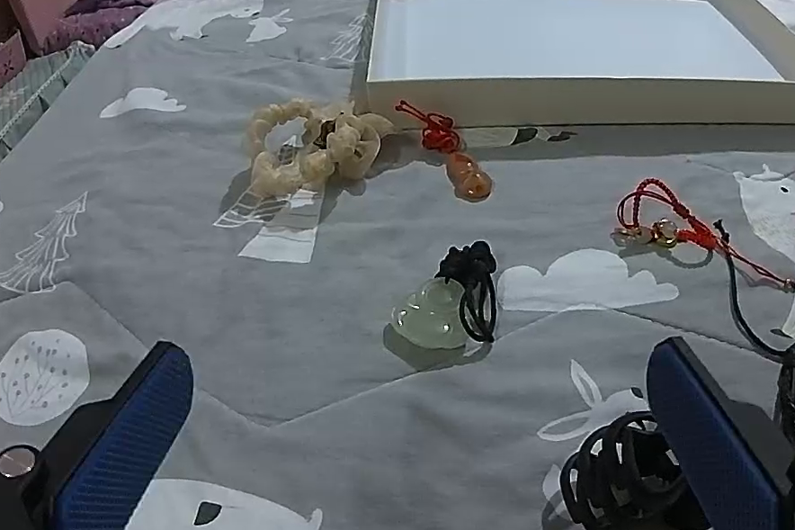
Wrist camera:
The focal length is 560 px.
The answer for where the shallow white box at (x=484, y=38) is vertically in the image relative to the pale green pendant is up.
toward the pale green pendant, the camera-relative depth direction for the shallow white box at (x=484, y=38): closer
